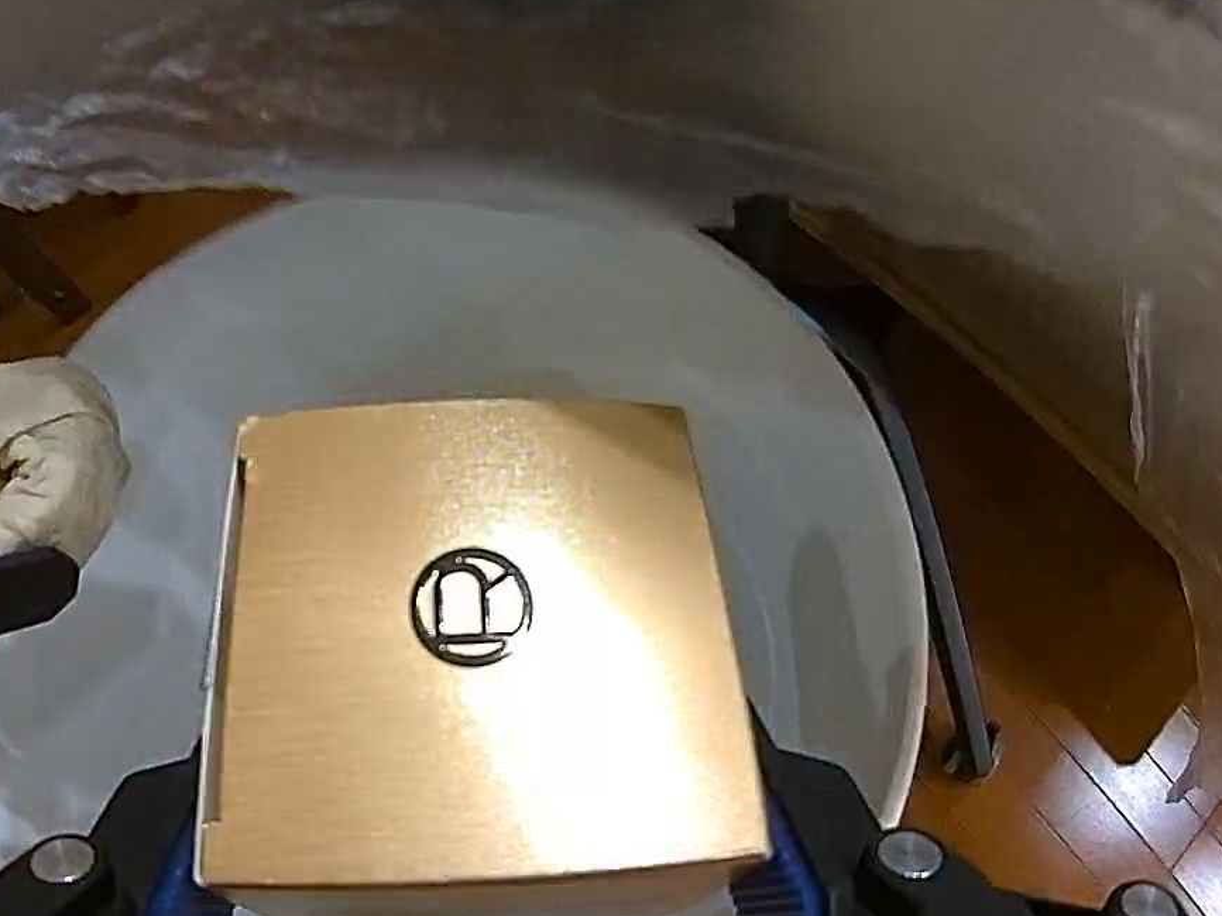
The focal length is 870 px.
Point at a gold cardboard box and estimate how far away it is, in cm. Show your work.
Position in the image: (472, 645)
Edge pixels: (210, 663), (737, 663)
Apparent span = 737 - 210 = 527 px
Physical span ≈ 5.4 cm
Distance from the camera = focal length × physical span / apparent span = 870 × 5.4 / 527 = 8.9 cm
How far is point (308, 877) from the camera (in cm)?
7.5
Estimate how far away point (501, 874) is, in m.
0.075
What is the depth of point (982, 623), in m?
0.742
